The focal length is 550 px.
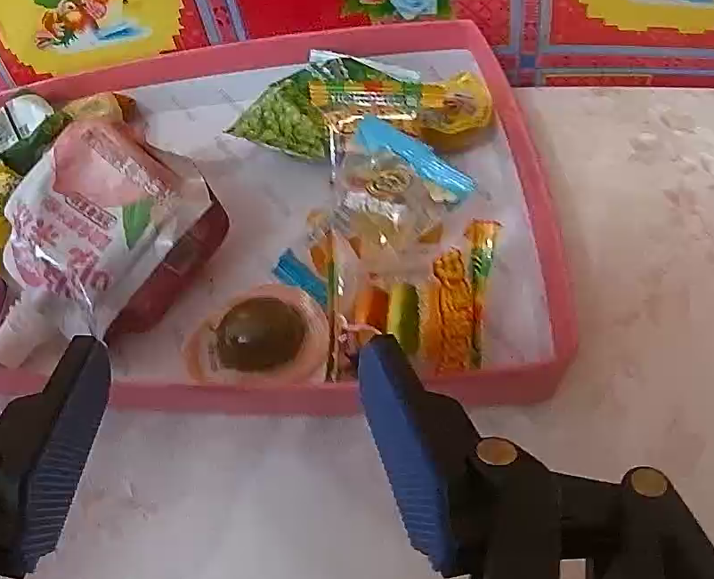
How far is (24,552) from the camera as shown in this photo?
2.35 inches

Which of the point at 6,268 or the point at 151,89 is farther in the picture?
the point at 151,89

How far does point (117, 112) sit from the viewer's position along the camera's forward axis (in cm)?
23.9

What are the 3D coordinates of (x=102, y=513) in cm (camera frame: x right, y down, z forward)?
(-7.7, 7.6, 15.2)

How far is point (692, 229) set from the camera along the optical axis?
18.9cm

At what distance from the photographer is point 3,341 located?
174 mm

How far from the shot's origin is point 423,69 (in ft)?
0.810

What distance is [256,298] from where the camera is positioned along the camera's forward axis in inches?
6.99

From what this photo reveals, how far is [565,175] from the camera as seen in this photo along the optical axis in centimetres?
21.5

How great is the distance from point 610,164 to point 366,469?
15.9 centimetres

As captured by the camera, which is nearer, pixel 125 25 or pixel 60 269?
pixel 60 269

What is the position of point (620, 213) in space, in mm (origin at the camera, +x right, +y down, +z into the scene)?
(107, -26, 200)

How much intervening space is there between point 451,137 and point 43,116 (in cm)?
18.8

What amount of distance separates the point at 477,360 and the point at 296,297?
0.219ft

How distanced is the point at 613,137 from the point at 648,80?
0.069m

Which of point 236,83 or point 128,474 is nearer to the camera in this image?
point 128,474

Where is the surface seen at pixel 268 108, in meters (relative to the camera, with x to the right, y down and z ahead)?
(-0.035, -0.075, 0.214)

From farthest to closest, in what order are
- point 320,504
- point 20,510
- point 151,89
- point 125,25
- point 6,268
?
point 151,89 → point 125,25 → point 6,268 → point 320,504 → point 20,510

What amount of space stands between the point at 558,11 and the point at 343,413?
0.202m

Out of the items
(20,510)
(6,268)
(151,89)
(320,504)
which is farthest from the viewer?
(151,89)

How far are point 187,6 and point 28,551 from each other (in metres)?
0.241

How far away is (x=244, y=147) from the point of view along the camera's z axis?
239 millimetres

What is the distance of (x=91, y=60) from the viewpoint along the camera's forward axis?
0.247m
